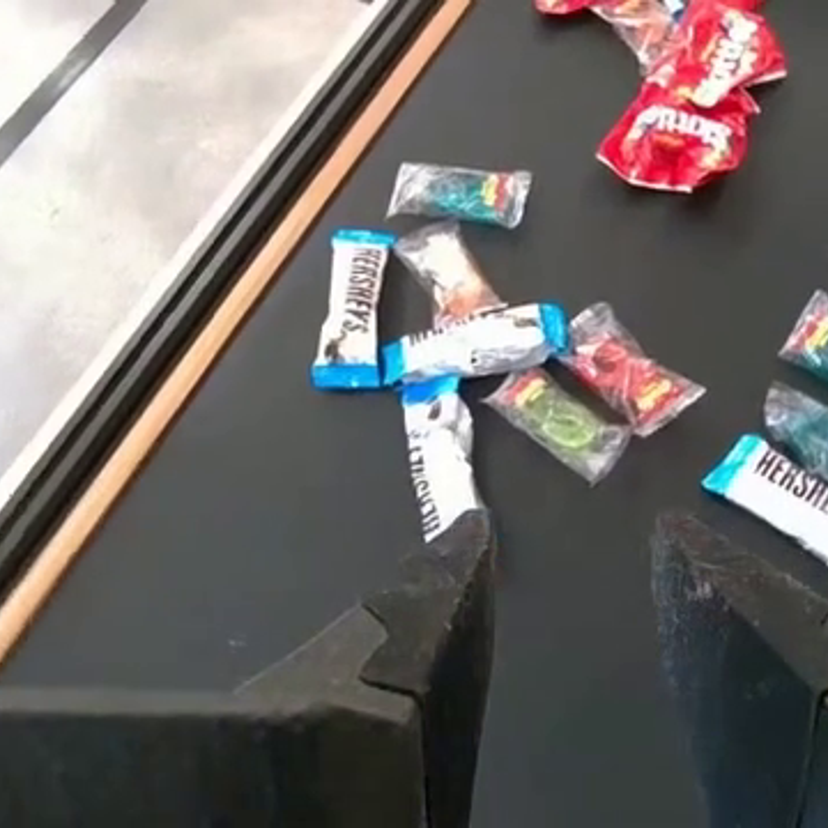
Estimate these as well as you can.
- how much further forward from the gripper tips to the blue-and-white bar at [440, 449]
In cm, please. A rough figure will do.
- The fingertips would come level with the blue-and-white bar at [440, 449] after a forward move of 23 centimeters.
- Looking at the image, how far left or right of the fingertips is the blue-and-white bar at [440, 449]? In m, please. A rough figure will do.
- The sideways correction needed to align the end effector with the blue-and-white bar at [440, 449] is 0.05 meters left.
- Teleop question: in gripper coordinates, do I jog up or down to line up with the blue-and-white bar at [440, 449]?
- In the gripper's own frame, the vertical direction toward the blue-and-white bar at [440, 449] is down.
